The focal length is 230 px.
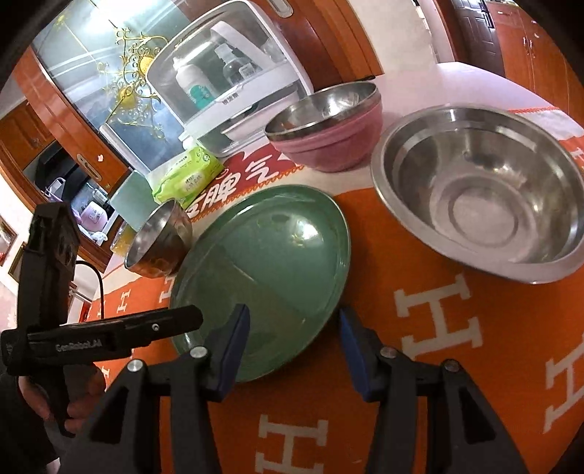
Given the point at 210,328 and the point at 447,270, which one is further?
the point at 210,328

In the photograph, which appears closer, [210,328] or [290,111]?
[210,328]

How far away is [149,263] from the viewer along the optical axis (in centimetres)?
21.1

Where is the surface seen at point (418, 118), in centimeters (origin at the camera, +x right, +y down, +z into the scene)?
(9.2, -9.7, 12.3)

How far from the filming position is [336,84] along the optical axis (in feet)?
1.325

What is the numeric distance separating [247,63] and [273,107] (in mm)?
100

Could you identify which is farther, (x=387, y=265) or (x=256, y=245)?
(x=256, y=245)

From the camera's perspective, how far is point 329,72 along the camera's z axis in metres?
0.384

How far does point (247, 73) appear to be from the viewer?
0.292 m

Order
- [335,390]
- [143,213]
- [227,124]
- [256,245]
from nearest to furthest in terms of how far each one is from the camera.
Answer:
[335,390]
[256,245]
[227,124]
[143,213]

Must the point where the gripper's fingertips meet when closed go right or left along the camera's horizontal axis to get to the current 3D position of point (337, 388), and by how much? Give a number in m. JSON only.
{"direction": "right", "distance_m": 0.023}

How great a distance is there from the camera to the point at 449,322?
0.093 metres

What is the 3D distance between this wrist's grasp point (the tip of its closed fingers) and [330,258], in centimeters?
4.3

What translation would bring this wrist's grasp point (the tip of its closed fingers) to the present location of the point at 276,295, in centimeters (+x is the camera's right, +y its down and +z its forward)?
(-1.2, -0.5, 2.6)

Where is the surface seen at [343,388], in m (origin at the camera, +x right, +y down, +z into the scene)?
(0.027, 0.075, 0.102)

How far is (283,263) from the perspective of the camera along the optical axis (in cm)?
16.8

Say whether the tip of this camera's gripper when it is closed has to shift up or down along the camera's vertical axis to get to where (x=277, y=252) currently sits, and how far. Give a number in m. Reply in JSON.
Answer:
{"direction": "up", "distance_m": 0.035}

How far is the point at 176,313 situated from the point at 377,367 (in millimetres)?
127

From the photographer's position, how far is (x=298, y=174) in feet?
0.794

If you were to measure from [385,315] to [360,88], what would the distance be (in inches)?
8.36

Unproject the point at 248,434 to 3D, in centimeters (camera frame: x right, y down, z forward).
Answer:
(-2.9, 11.8, 10.5)

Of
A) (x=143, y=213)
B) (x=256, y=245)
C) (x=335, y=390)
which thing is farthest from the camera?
(x=143, y=213)

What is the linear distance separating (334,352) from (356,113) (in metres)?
0.167

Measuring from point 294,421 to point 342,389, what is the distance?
0.035 metres

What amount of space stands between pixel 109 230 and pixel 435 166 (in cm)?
166.0

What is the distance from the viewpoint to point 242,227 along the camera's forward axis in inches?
8.65

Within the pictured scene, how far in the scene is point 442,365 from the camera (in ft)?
0.207
